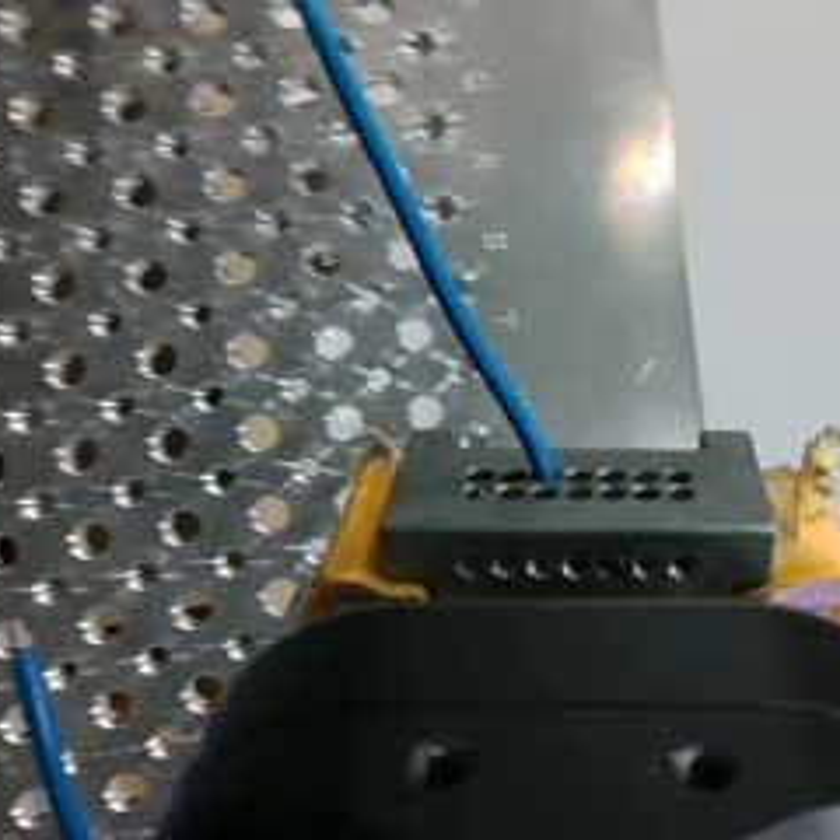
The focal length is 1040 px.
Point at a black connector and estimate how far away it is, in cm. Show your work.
Pixel: (572, 502)
Endpoints: (386, 514), (771, 514)
Size in the image = 771 - 386 = 385 px
Real size ≈ 4.2 cm
Depth = focal length * real size / size in the image = 1040 * 4.2 / 385 = 11.3 cm
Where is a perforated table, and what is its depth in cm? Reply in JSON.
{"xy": [50, 316], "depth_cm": 24.5}
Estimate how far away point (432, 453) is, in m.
0.13
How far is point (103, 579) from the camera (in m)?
0.25
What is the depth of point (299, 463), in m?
0.26
